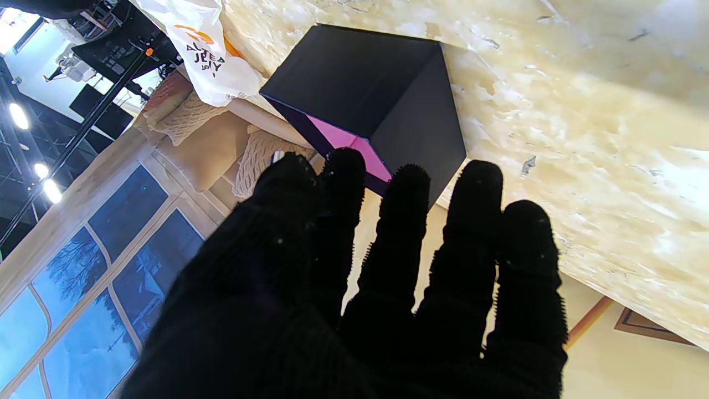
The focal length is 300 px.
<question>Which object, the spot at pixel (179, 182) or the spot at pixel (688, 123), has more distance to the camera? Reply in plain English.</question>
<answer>I'd go with the spot at pixel (179, 182).</answer>
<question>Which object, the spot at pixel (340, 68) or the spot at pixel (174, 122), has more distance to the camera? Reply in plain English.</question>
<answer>I'd go with the spot at pixel (174, 122).</answer>
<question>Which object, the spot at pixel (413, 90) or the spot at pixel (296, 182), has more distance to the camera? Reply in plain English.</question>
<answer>I'd go with the spot at pixel (413, 90).</answer>
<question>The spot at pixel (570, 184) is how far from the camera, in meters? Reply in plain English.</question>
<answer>It's 0.220 metres away.</answer>
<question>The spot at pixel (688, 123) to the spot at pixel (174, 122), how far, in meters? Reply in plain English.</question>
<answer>roughly 1.040 metres</answer>
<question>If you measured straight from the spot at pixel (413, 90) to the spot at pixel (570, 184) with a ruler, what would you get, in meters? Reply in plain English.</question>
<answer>Close to 0.139 metres.</answer>
